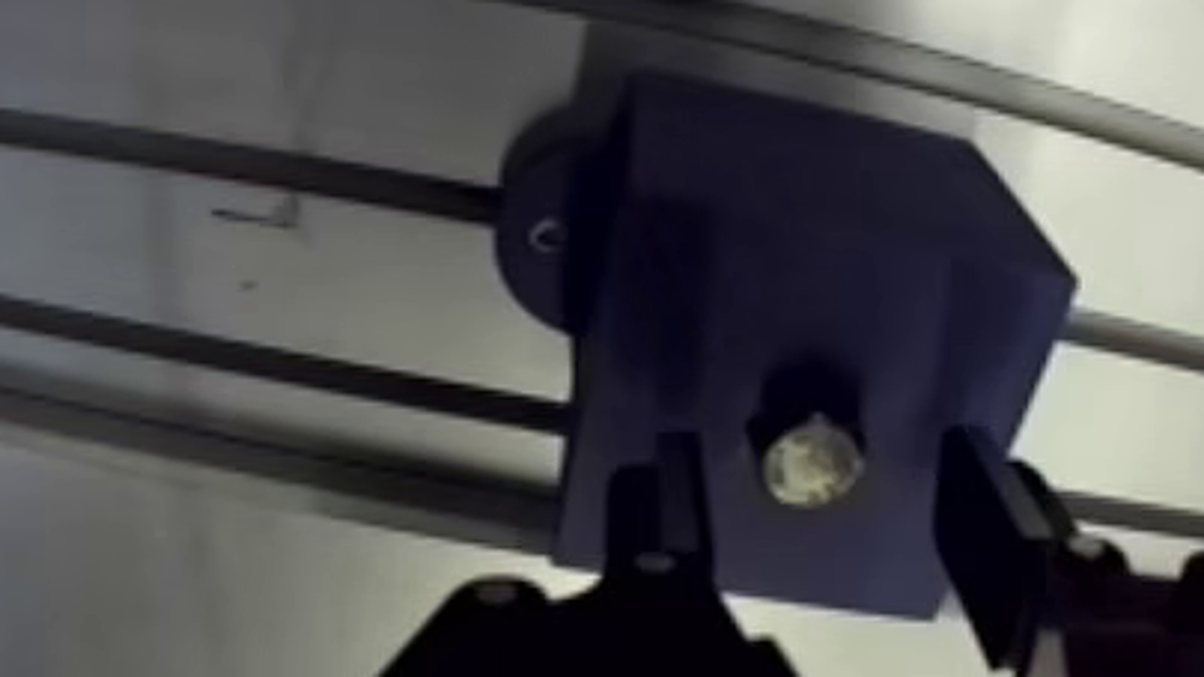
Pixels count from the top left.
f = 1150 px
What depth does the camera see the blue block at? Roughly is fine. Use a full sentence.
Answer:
The estimated depth of the blue block from the camera is 17cm.
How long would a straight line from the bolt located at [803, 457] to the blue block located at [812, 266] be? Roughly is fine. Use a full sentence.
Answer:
The segment joining the bolt and the blue block has a length of 3cm.
